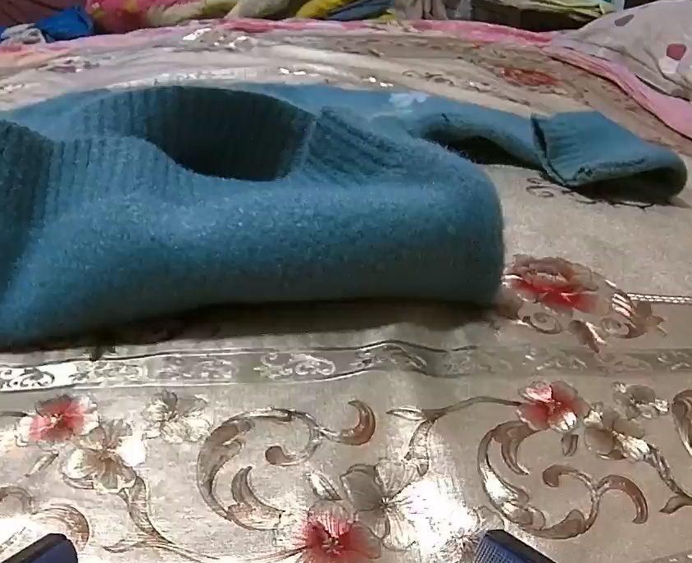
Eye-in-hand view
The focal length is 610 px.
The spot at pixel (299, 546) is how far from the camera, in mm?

The spot at pixel (299, 546) lies at roughly 165 mm from the camera.

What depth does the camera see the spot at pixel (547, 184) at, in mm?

The range from the camera to the spot at pixel (547, 184) is 426 mm.

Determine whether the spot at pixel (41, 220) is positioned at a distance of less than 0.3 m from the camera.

Yes

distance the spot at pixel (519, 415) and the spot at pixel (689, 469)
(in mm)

The distance separating the spot at pixel (519, 415) and the spot at pixel (689, 469) is roughly 74 mm.

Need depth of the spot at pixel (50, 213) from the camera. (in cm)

The range from the camera to the spot at pixel (50, 213) is 23.8 cm.

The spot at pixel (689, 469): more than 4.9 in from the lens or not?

Yes

